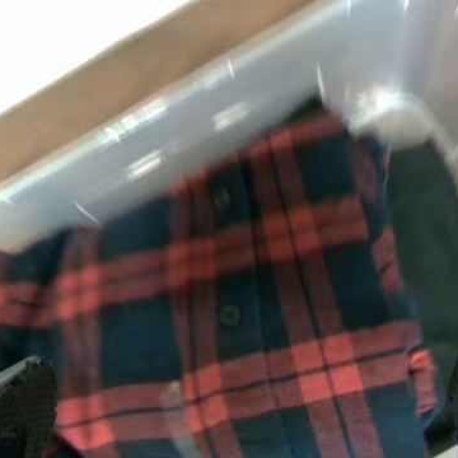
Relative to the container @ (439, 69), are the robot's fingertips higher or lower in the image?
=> lower
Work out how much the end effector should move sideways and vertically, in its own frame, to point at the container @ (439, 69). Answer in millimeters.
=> right by 139 mm, up by 47 mm
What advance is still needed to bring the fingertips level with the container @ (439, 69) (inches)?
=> 9.4 in
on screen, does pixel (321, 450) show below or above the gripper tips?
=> below
